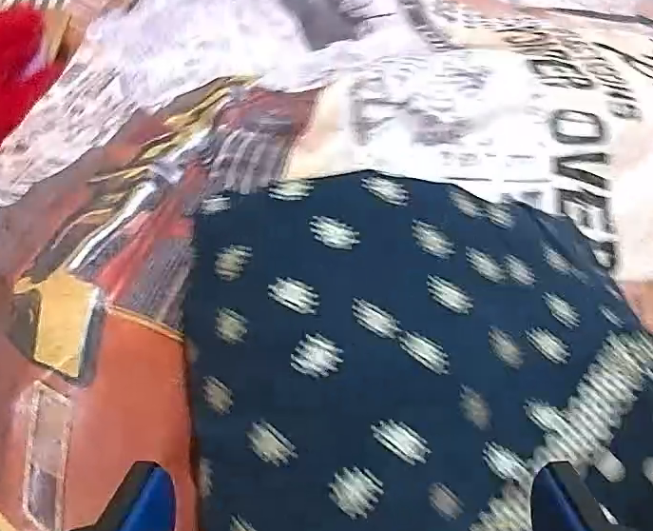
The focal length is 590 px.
> Could you figure out which of point column 631, row 129 and point column 348, row 455 is farther away?
Point column 631, row 129
> Guess how far point column 347, row 441 is from the lens. A rough figure will do.
About 16 cm
> Can you tell how far point column 438, row 89 is from the camera? A rough figure will do.
About 40 cm
> Along the viewing direction, how far away is point column 540, row 67? A rough figure will do.
About 42 cm
